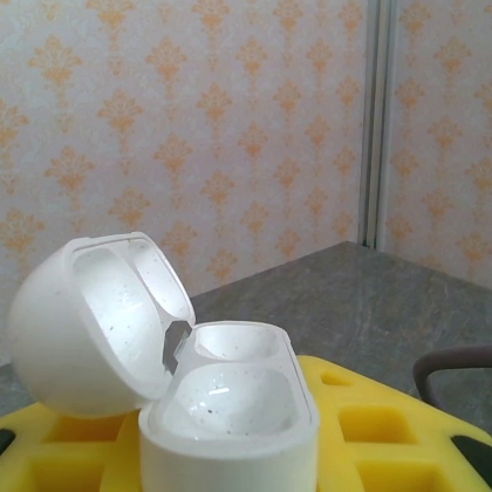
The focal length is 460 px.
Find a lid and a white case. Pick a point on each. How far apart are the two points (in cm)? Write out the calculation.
Lid: at (91, 329), depth ≈ 5.3 cm
White case: at (225, 410), depth ≈ 6.0 cm
Offset across the image ≈ 2.0 cm
Depth offset = 6.0 - 5.3 = 0.7 cm
Straight-line distance = √(offset across the image² + depth offset²) = √(2.0² + 0.7²) = 2.1 cm
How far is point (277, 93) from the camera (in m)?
0.720
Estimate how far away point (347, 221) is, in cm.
89.6
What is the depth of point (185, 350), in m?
0.076
